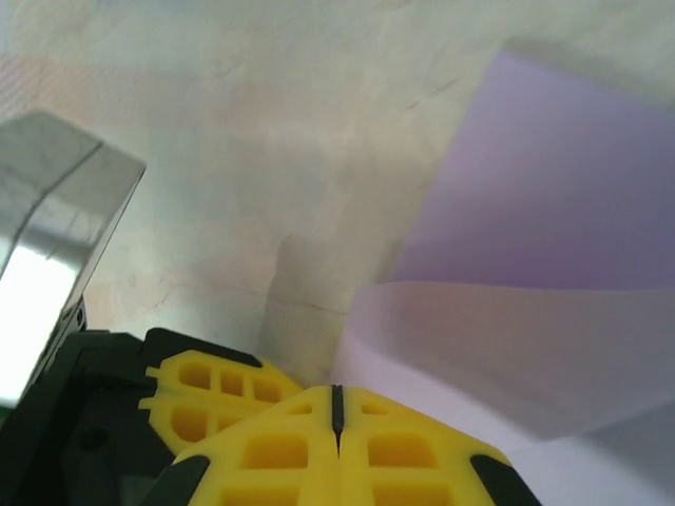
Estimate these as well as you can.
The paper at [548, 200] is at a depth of 8.4 centimetres.
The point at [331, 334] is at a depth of 13.5 centimetres.
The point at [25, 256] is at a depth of 6.2 centimetres.
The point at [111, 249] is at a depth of 25.1 centimetres.
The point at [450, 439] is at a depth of 6.7 centimetres.
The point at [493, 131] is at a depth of 8.9 centimetres.
